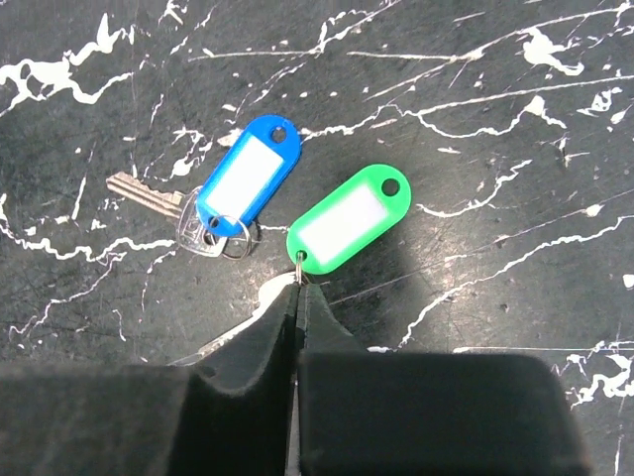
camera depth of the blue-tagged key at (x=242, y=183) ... 6 inches
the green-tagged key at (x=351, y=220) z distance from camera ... 6 inches
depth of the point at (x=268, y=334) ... 4 inches
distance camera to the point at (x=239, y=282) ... 6 inches
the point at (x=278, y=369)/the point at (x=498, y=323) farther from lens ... the point at (x=498, y=323)
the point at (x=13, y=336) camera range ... 7 inches
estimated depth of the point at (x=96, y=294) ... 7 inches
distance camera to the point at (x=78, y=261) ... 7 inches
